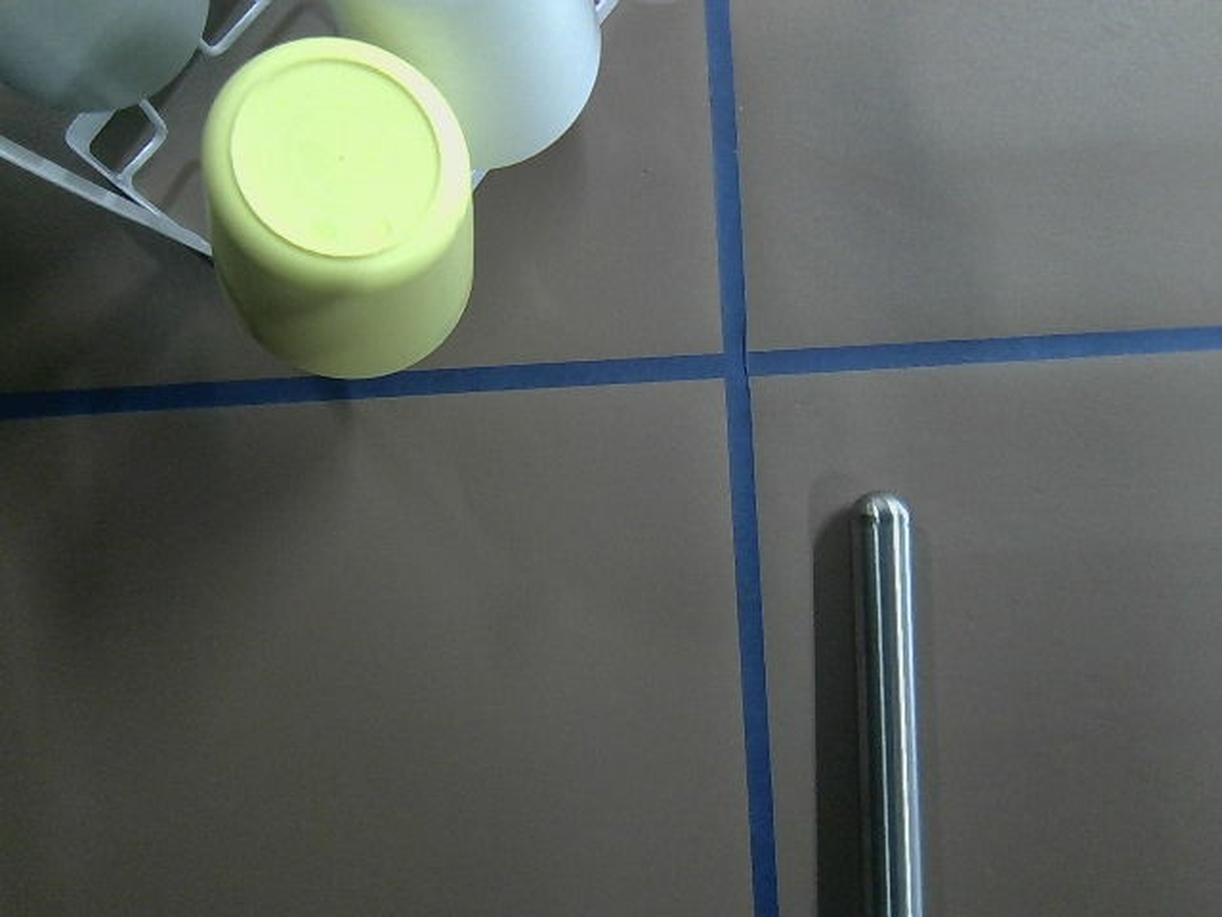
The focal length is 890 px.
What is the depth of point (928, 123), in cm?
35.4
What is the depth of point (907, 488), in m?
0.358
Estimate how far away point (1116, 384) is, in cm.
35.9
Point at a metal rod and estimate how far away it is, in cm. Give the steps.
Pixel: (881, 520)
Endpoints: (863, 706), (914, 704)
Size in the image = √((914 − 863)² + (706 − 704)²) = 51 px
Physical size ≈ 2.0 cm
Depth = focal length × physical size ÷ size in the image = 890 × 2.0 ÷ 51 = 34.9 cm
